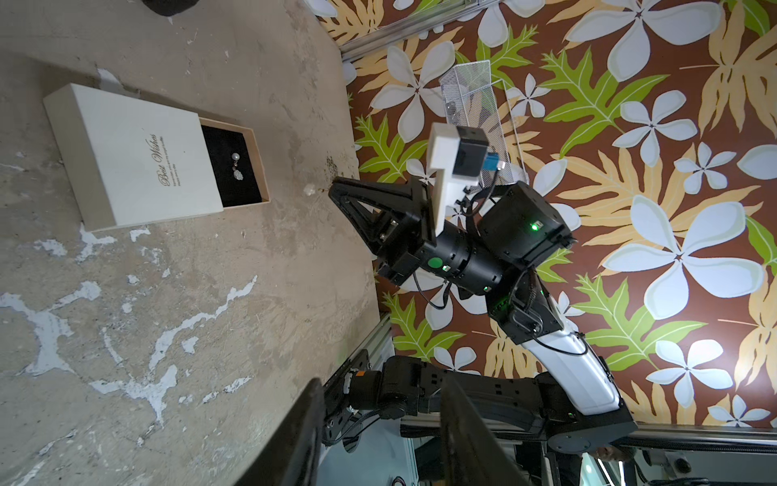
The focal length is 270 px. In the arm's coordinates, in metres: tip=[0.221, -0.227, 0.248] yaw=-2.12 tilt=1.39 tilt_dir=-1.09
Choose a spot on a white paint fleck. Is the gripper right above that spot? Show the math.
White paint fleck: pixel (187, 345)
Spot straight below the gripper: (17, 400)
Gap right in the picture ≈ 0.092 m
Gap up in the picture ≈ 0.047 m
Picture right, in the arm's axes = (cos(yaw), sin(yaw)) = (cos(-2.12), sin(-2.12)) = (-0.522, -0.853)
Picture up, in the arm's axes = (-sin(yaw), cos(yaw)) = (0.853, -0.522)
Move = gap right × picture right + gap up × picture up = 0.092 × (-0.522, -0.853) + 0.047 × (0.853, -0.522) = (-0.008, -0.103) m
Target = tip + move = (0.221, -0.227) + (-0.008, -0.103) = (0.213, -0.330) m
Length of the move = √((-0.008)² + (-0.103)²) = 0.103 m
Lined up (within 0.02 m)? 0.103 ≥ 0.02, so no
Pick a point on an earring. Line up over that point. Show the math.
Earring: pixel (236, 156)
Spot straight below the gripper: (17, 400)
Gap right in the picture ≈ 0.054 m
Gap up in the picture ≈ 0.236 m
Picture right, in the arm's axes = (cos(yaw), sin(yaw)) = (cos(-2.12), sin(-2.12)) = (-0.522, -0.853)
Picture up, in the arm's axes = (-sin(yaw), cos(yaw)) = (0.853, -0.522)
Move = gap right × picture right + gap up × picture up = 0.054 × (-0.522, -0.853) + 0.236 × (0.853, -0.522) = (0.173, -0.169) m
Target = tip + move = (0.221, -0.227) + (0.173, -0.169) = (0.394, -0.396) m
Length of the move = √(0.173² + (-0.169)²) = 0.242 m
Lined up to begin with (within 0.02 m)? 0.242 ≥ 0.02, so no
